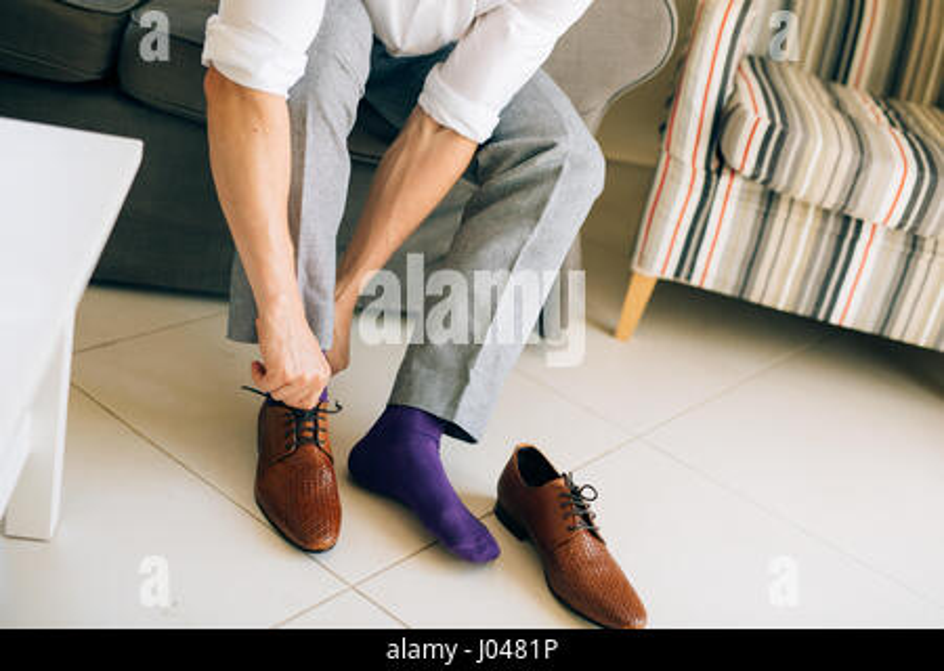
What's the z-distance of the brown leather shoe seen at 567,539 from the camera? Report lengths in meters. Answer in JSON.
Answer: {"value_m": 1.89}
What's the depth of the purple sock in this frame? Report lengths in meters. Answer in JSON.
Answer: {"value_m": 1.92}
